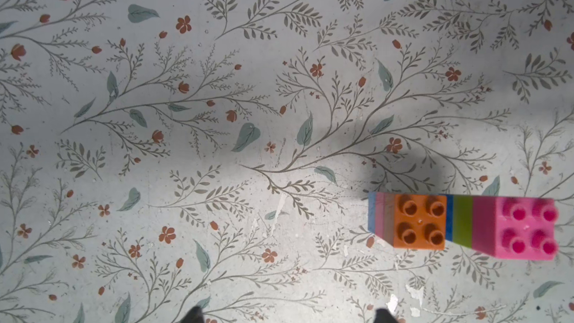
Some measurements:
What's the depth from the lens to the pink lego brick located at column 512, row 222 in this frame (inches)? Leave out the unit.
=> 5.2
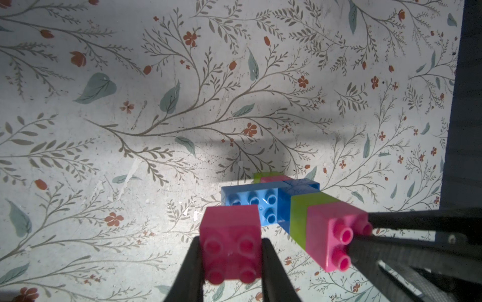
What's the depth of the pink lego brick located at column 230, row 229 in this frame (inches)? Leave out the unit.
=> 3.3
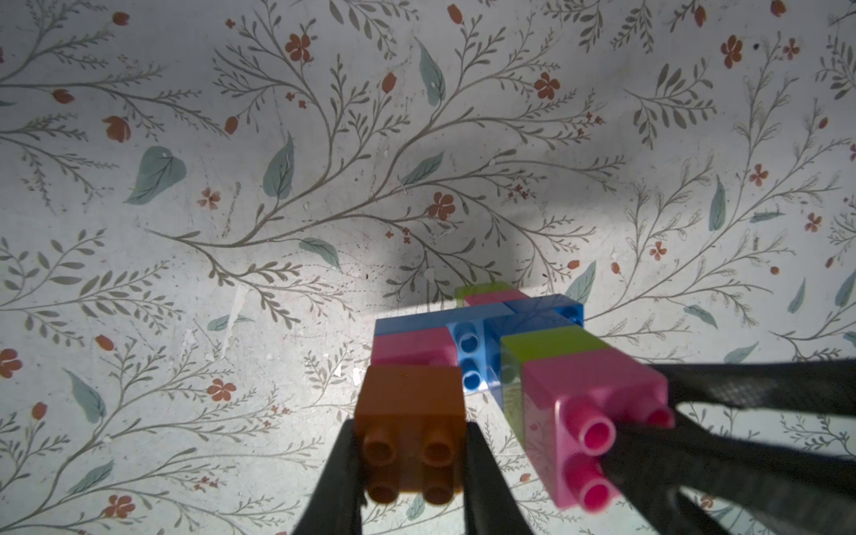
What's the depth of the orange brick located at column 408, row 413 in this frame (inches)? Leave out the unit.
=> 3.3
